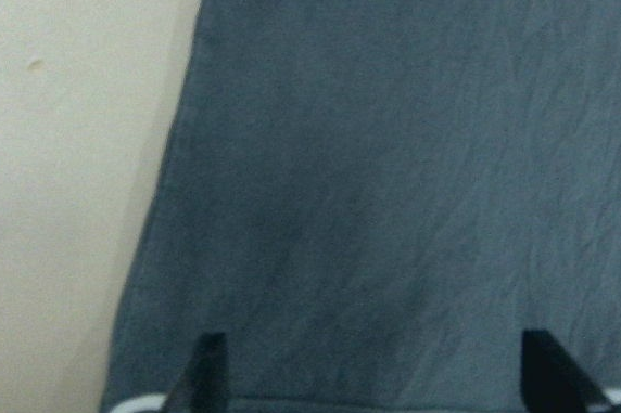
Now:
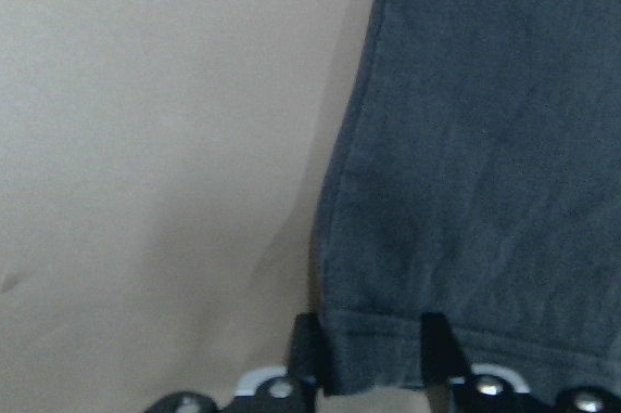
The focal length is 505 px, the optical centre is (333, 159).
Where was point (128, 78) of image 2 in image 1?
out of view
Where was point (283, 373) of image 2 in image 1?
out of view
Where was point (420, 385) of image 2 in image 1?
out of view
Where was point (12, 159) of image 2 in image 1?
out of view
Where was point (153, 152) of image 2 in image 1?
out of view
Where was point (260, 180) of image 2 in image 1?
out of view
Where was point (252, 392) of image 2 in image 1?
out of view
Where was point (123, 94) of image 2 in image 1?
out of view
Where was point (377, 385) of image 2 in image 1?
out of view
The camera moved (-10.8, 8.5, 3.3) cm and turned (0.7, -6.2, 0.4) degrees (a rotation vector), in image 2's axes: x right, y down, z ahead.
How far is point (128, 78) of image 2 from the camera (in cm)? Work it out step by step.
Match in image 1: out of view, so can't triangulate
Estimated depth ~ 14.0 cm
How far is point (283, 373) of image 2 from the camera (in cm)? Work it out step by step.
Match in image 1: out of view, so can't triangulate
Estimated depth ~ 11.7 cm
